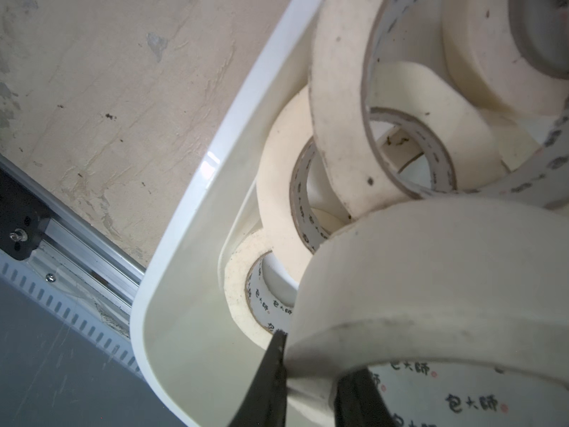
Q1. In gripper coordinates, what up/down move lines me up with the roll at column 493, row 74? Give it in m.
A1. Go 0.091 m up.

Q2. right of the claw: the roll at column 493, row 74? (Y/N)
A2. Y

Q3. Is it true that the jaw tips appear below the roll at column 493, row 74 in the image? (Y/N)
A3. Y.

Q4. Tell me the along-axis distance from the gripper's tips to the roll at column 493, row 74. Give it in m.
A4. It's 0.070 m.

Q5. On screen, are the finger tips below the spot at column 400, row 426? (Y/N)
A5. N.

